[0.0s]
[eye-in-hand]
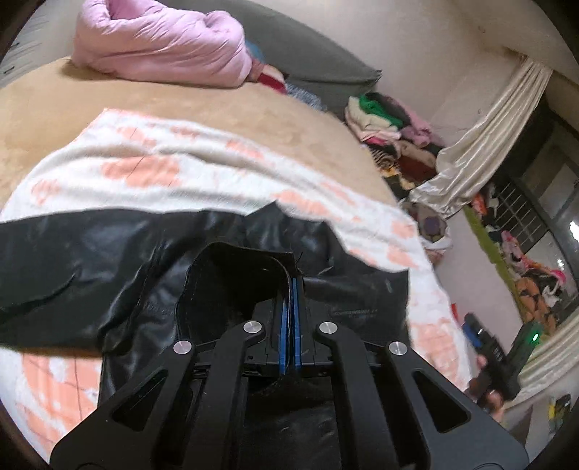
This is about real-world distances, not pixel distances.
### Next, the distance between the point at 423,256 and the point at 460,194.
About 134.7 cm.

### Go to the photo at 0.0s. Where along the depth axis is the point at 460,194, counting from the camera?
That's 147.0 cm.

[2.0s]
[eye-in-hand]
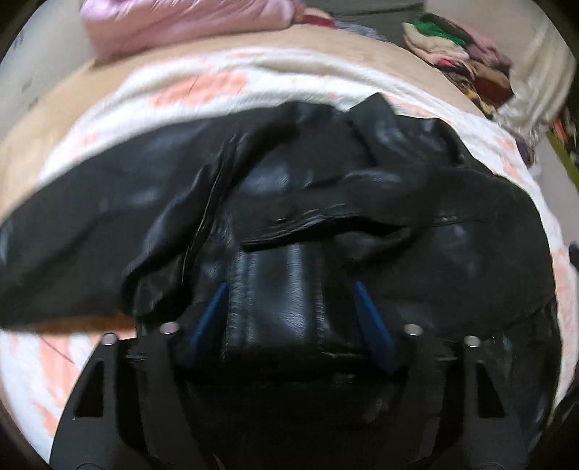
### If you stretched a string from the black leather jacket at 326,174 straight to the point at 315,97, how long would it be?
Around 15.3 cm, point to point.

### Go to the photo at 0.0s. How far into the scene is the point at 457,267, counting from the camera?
Looks like 147.6 cm.

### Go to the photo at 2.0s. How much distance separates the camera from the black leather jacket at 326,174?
Estimated at 16.5 cm.

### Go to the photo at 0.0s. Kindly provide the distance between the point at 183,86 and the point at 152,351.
It comes to 84.5 cm.

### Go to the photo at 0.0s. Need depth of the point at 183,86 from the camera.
Maybe 63.3 cm.

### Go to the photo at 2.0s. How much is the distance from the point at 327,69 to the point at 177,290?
Looks like 38.6 cm.

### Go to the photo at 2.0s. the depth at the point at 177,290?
The depth is 10.0 cm.

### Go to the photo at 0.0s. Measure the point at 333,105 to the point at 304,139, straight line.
Roughly 117.9 cm.

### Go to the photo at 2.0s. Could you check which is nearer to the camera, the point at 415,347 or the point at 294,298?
The point at 415,347 is closest.

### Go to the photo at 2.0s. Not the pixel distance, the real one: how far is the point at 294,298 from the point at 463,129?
I get 47.6 cm.

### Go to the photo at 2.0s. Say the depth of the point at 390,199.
Approximately 12.3 cm.

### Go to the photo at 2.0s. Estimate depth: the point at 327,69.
It's roughly 30.4 cm from the lens.

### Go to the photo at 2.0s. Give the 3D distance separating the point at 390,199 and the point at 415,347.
Best guess: 8.8 cm.

